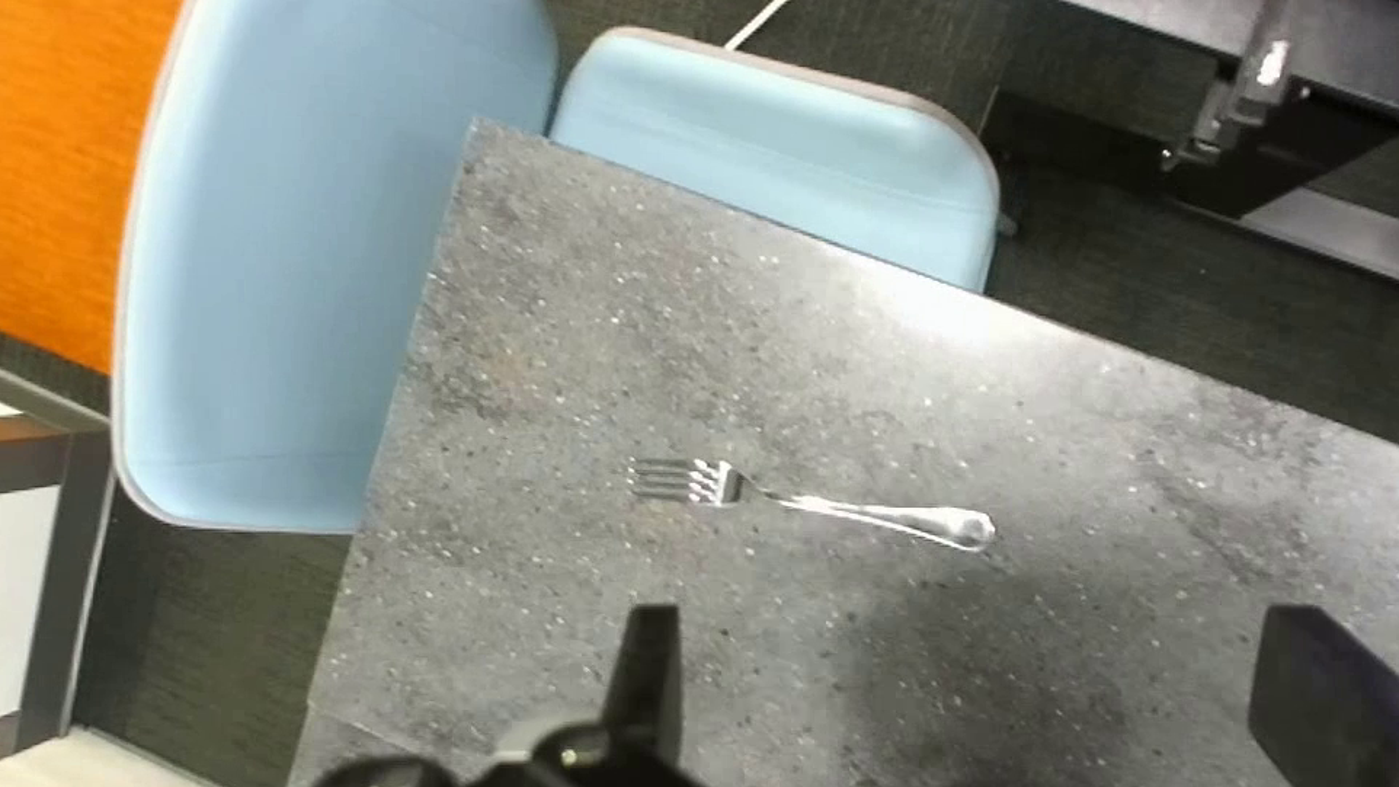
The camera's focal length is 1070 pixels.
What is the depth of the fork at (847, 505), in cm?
61.1
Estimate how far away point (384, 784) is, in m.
0.105
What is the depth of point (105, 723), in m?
1.966
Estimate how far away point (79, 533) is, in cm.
183.7
